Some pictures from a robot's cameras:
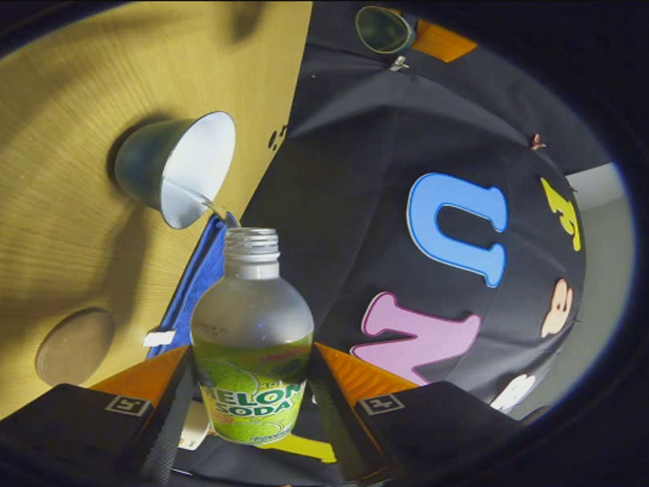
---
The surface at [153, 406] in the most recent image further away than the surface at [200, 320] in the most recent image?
no
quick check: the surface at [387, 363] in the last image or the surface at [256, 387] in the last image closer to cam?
surface at [256, 387] in the last image
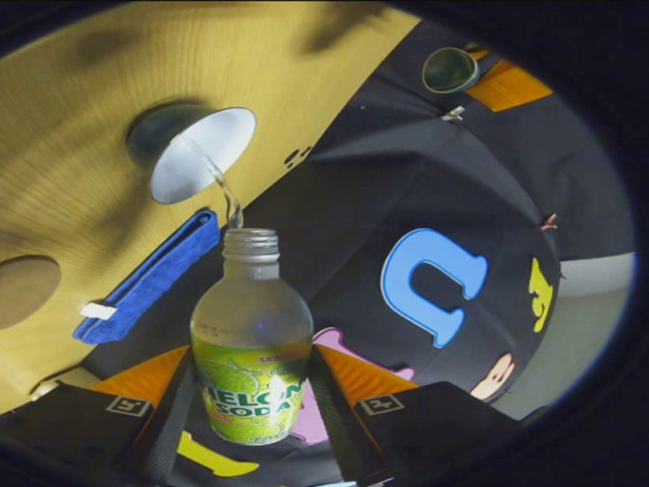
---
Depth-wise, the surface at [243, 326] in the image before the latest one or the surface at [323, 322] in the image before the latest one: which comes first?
surface at [243, 326] in the image before the latest one
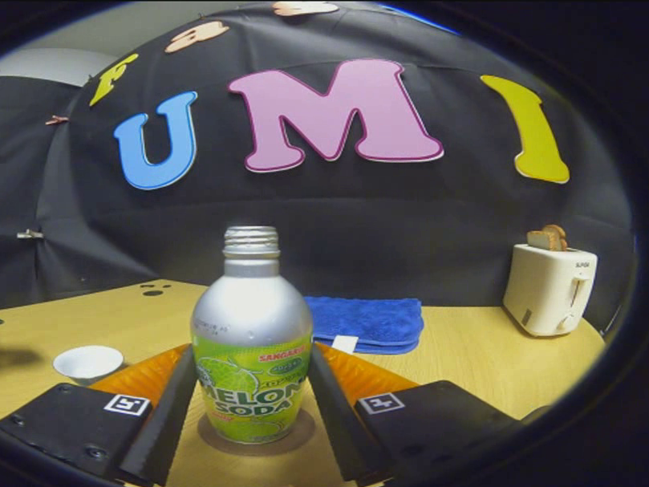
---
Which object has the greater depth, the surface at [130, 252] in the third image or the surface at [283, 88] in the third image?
surface at [130, 252] in the third image
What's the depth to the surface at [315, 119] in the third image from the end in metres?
0.557
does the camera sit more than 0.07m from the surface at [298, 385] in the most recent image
yes
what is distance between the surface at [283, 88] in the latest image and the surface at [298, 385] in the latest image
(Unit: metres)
0.586
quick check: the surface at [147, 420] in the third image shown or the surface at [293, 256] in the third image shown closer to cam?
surface at [147, 420] in the third image shown
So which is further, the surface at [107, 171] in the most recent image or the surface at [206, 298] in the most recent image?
surface at [107, 171] in the most recent image
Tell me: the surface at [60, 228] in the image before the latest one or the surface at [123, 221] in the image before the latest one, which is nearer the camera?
surface at [60, 228] in the image before the latest one
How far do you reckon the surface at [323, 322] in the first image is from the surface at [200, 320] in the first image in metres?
0.404
